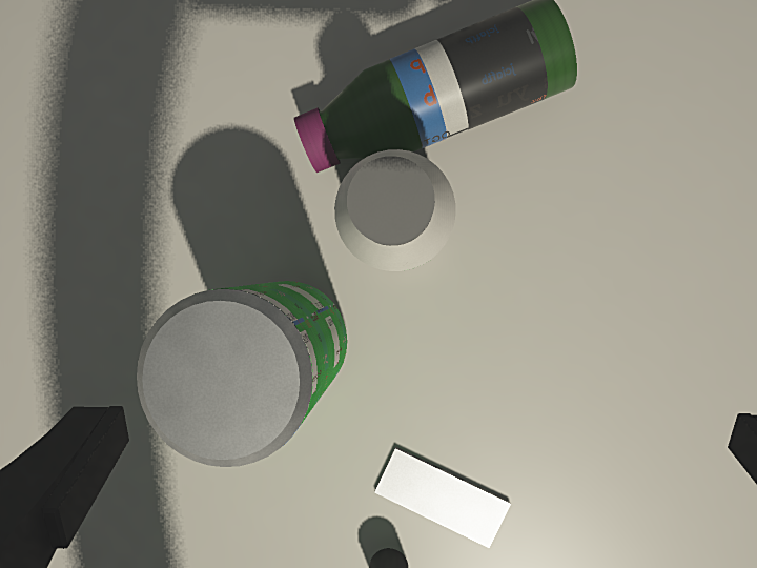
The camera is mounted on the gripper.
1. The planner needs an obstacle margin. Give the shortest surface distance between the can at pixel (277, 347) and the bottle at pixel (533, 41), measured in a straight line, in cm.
6 centimetres
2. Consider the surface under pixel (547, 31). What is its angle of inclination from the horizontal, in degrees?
3°
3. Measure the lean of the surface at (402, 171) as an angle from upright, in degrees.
90°
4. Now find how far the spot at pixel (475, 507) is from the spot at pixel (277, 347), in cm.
18 centimetres
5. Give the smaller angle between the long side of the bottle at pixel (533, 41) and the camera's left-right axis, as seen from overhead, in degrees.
21°
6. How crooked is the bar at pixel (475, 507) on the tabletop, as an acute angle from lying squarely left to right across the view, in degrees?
25°
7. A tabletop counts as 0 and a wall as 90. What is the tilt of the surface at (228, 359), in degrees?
0°
